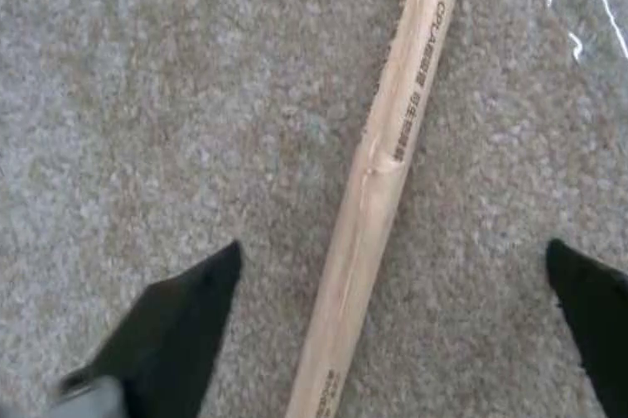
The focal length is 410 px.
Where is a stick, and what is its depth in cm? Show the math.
Pixel: (382, 160)
Endpoints: (332, 235), (383, 249)
Apparent span = sqrt((383 - 332)**2 + (249 - 235)**2) = 53 px
Actual span ~ 1.5 cm
Depth = focal length * actual span / apparent span = 410 * 1.5 / 53 = 11.6 cm
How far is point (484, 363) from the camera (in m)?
0.122
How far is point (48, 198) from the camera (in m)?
0.136
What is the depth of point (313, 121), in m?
0.127
